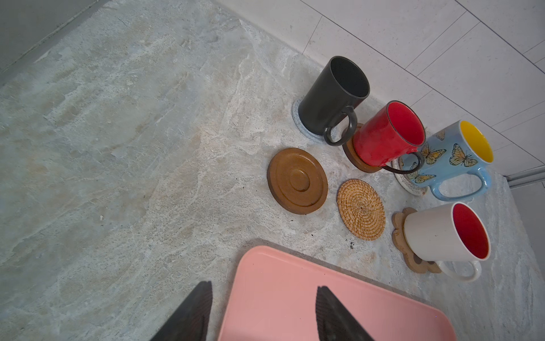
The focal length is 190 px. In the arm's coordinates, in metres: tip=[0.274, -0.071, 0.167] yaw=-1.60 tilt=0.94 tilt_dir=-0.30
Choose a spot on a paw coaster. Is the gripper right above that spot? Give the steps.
Paw coaster: at (398, 233)
Where the gripper would land: (214, 282)
Error right in the image ≈ 0.333 m
Error up in the image ≈ 0.071 m
Image right, in the arm's axes = (cos(yaw), sin(yaw)) = (cos(-1.60), sin(-1.60)) = (-0.029, -1.000)
Image up, in the arm's axes = (-sin(yaw), cos(yaw)) = (1.000, -0.029)
Move = error right * image right + error up * image up = 0.333 * (-0.029, -1.000) + 0.071 * (1.000, -0.029) = (0.061, -0.335) m
Goal = tip + move = (0.274, -0.071) + (0.061, -0.335) = (0.335, -0.406) m
Length of the move = sqrt(0.061^2 + (-0.335)^2) = 0.341 m
Lined up (within 0.02 m)? 0.341 >= 0.02, so no
